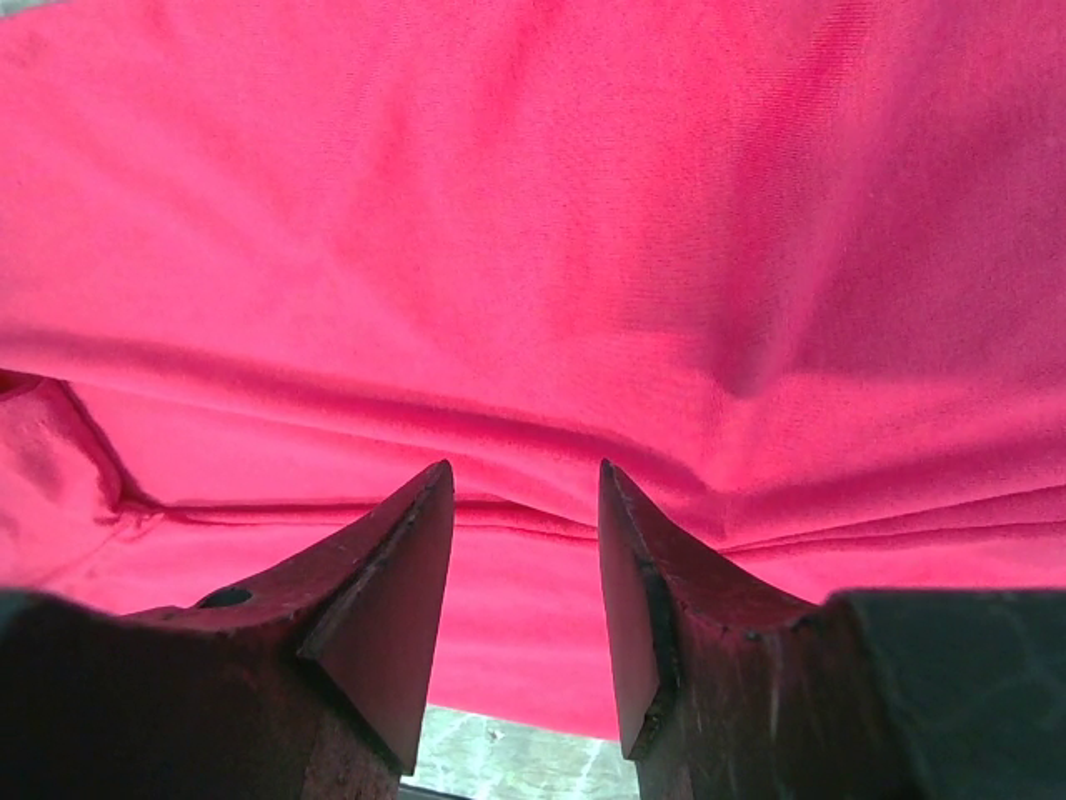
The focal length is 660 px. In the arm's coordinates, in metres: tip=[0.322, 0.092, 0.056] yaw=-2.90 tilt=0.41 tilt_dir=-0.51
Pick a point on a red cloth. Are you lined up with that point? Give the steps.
Red cloth: at (735, 250)
Going straight down, the gripper lands at: (575, 380)
Offset right in the picture ≈ 0.037 m
Offset up in the picture ≈ 0.042 m
Picture right, in the arm's axes = (cos(yaw), sin(yaw)) = (cos(-2.90), sin(-2.90)) = (-0.971, -0.239)
Picture up, in the arm's axes = (-sin(yaw), cos(yaw)) = (0.239, -0.971)
Move = offset right · picture right + offset up · picture up = 0.037 · (-0.971, -0.239) + 0.042 · (0.239, -0.971) = (-0.026, -0.050) m
Target = tip + move = (0.322, 0.092) + (-0.026, -0.050) = (0.296, 0.042) m
Length of the move = √((-0.026)² + (-0.050)²) = 0.056 m
Lined up (within 0.02 m)? 0.056 ≥ 0.02, so no
